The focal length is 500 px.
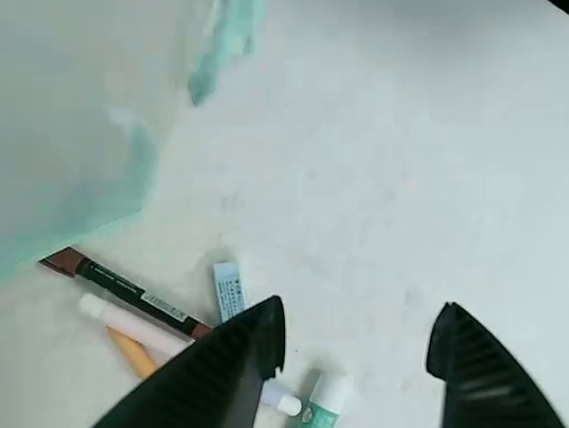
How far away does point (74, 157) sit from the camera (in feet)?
0.984

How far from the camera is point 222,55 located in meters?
0.320

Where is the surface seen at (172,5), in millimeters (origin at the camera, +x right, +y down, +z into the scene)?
(-68, -127, 320)

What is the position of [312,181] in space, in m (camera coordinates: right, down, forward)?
(0.018, -0.020, 0.316)

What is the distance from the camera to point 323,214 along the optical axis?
1.031ft

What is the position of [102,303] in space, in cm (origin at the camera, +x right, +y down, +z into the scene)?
(-10.1, 5.0, 28.7)

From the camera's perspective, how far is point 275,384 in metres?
0.295

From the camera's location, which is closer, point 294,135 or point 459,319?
point 459,319

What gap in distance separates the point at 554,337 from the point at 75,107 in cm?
33.1

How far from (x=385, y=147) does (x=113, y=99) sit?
16.8cm

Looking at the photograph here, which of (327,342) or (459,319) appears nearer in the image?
(459,319)

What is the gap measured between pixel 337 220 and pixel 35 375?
0.625 ft

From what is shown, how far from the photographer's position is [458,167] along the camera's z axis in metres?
0.330

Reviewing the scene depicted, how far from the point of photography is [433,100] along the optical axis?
33.4 cm

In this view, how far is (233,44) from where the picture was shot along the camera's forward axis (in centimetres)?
32.2

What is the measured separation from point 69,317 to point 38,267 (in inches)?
1.26

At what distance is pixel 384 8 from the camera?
337 mm

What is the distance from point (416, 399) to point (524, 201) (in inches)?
5.86

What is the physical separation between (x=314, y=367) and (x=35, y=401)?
0.154 metres

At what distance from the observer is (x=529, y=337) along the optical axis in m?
0.320

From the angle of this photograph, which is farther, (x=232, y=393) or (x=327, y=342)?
(x=327, y=342)
